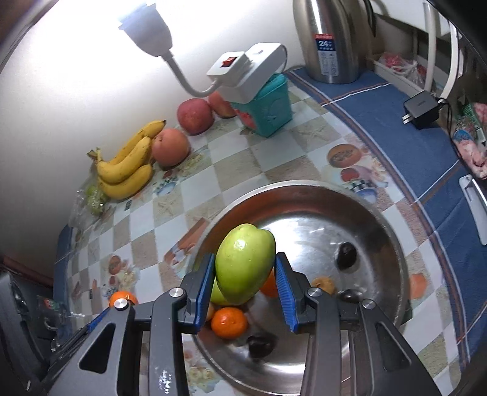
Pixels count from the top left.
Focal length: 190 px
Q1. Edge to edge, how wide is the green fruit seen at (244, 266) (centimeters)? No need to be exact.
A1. 4 centimeters.

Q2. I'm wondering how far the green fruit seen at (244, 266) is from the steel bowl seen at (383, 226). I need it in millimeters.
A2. 145 millimeters.

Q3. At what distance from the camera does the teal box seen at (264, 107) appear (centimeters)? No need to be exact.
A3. 23 centimeters.

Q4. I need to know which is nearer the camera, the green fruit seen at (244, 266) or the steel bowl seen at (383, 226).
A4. The green fruit.

